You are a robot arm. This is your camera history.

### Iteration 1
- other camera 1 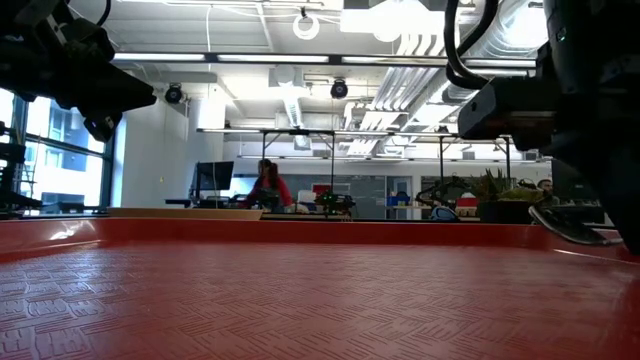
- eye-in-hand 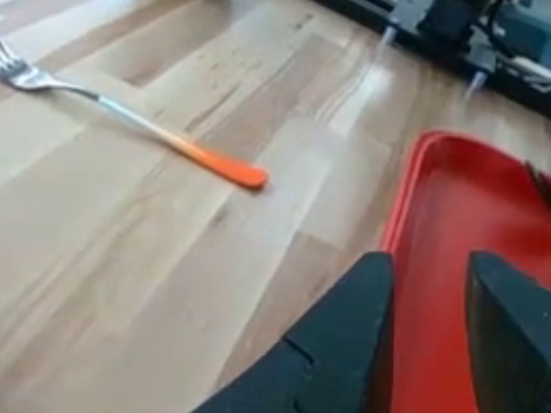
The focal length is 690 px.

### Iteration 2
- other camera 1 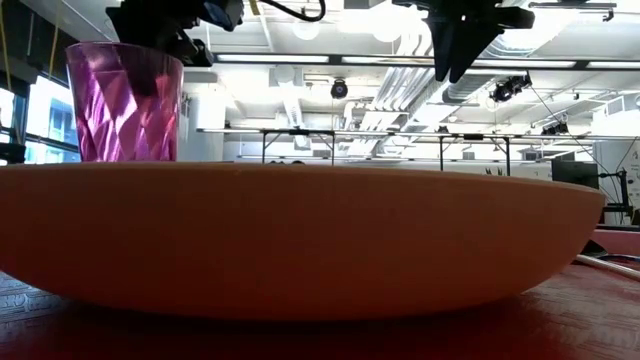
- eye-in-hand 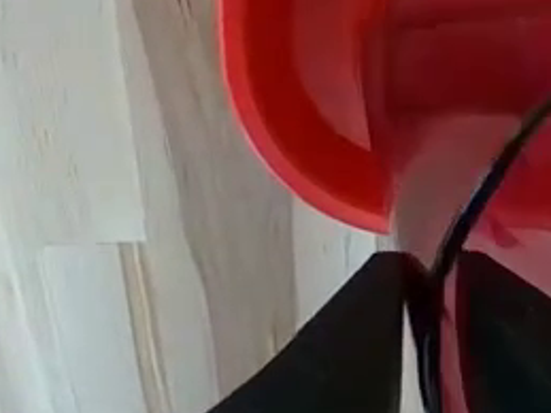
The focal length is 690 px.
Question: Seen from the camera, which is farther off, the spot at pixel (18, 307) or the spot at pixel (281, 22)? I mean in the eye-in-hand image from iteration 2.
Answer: the spot at pixel (18, 307)

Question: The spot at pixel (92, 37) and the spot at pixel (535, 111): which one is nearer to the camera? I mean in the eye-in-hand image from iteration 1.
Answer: the spot at pixel (92, 37)

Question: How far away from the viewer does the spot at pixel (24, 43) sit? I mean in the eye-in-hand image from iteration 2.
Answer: approximately 0.250 meters

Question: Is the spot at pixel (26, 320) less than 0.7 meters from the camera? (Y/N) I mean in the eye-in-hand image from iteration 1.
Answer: Y

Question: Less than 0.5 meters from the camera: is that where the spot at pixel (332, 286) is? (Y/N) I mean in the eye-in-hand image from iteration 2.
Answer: Y

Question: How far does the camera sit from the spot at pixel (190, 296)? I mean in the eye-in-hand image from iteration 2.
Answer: approximately 0.285 meters

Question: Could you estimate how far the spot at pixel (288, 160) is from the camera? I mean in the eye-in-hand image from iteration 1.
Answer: approximately 0.464 meters

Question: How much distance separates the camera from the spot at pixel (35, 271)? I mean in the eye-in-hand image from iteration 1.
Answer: approximately 0.317 meters

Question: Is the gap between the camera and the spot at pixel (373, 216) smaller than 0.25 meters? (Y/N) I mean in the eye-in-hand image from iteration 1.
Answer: N

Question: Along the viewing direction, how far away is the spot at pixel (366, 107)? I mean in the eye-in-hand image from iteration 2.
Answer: approximately 0.239 meters

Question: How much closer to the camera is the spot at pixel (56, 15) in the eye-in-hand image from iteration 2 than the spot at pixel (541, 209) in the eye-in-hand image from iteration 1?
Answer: 0.276 meters

